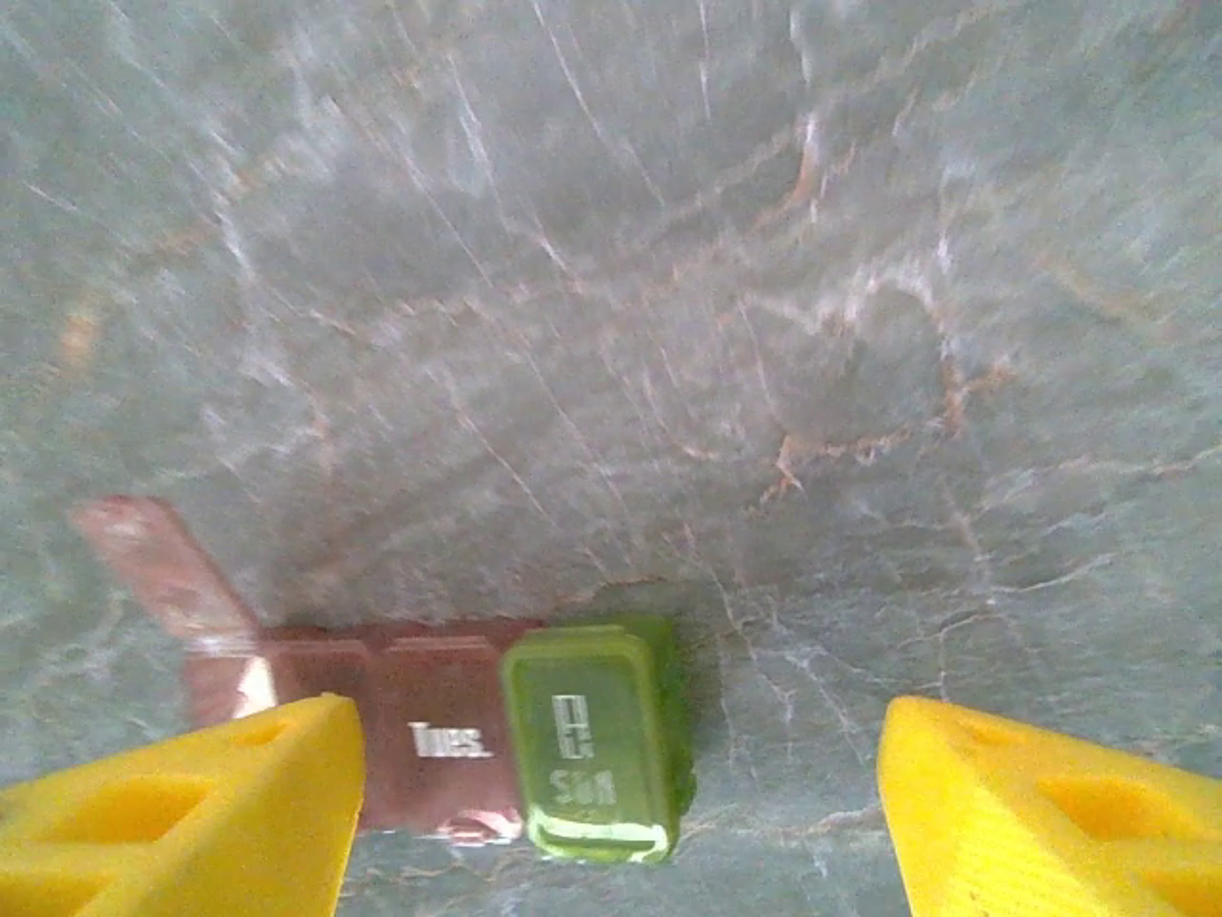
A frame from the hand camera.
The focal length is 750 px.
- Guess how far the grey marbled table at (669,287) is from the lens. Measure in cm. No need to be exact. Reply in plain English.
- Measured from the camera, the grey marbled table at (669,287) is 15 centimetres away.
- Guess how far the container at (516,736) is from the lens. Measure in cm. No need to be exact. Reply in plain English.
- Measured from the camera, the container at (516,736) is 14 centimetres away.
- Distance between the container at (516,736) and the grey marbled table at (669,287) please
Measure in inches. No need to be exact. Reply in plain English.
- The actual distance between the container at (516,736) and the grey marbled table at (669,287) is close to 4 inches.
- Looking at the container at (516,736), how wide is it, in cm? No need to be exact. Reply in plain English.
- The container at (516,736) measures 3 centimetres across.
